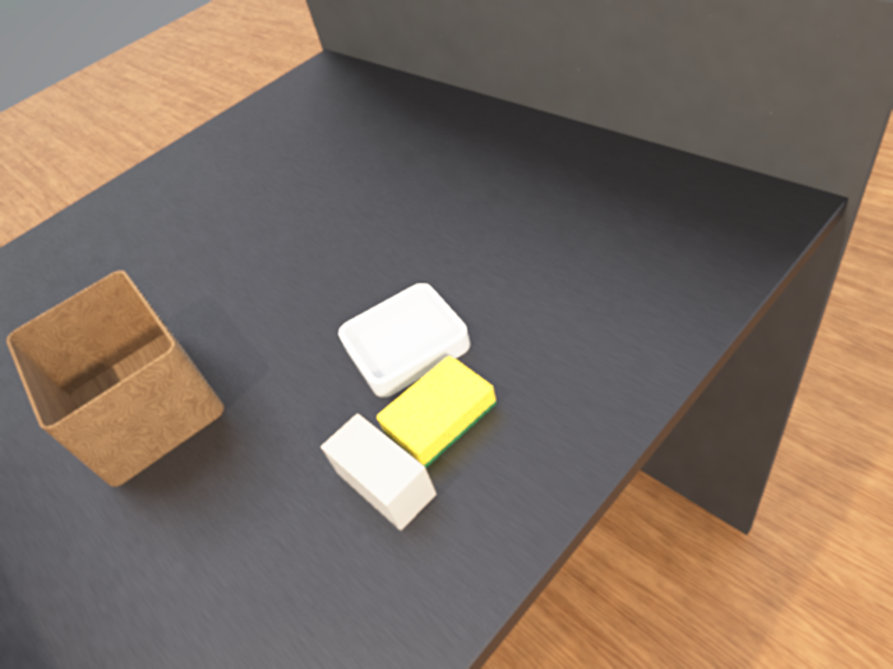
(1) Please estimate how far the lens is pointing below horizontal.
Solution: 47°
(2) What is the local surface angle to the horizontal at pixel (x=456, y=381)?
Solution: 0°
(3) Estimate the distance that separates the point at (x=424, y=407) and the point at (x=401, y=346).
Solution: 123 mm
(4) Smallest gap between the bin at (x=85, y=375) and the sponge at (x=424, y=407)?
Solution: 206 mm
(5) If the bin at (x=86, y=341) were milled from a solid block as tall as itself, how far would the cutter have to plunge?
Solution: 113 mm
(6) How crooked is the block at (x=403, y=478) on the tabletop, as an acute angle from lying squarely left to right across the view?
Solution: 44°
